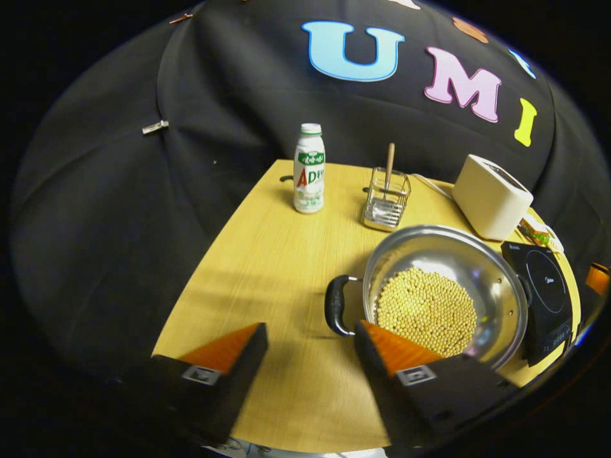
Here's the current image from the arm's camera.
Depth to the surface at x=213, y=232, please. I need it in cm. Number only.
75.9
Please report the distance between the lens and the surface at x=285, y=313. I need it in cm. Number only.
25.3
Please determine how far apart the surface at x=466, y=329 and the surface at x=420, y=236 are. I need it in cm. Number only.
19.2
